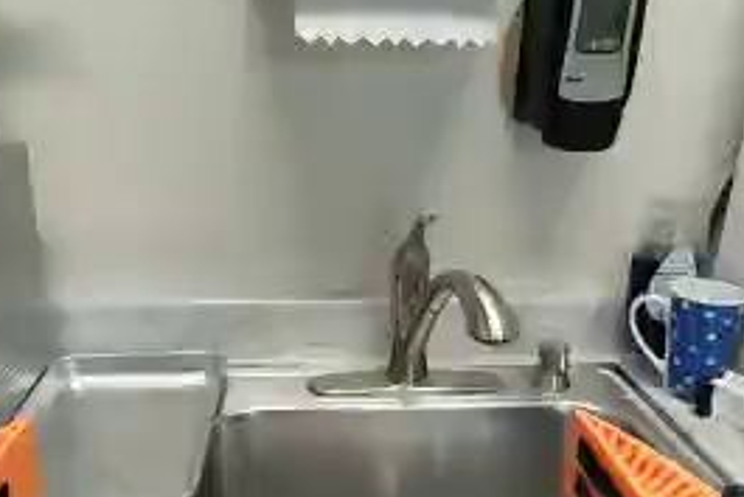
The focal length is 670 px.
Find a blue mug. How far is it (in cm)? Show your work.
Pixel: (706, 310)
Edges: (669, 288), (729, 369)
Apparent size = √((729 - 669)² + (369 - 288)²) = 101 px
Real size ≈ 12.1 cm
Distance from the camera = focal length · real size / apparent size = 670 · 12.1 / 101 = 80.3 cm
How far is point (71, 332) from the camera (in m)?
0.953
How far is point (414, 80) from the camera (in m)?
0.869
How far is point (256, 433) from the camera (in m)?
0.863
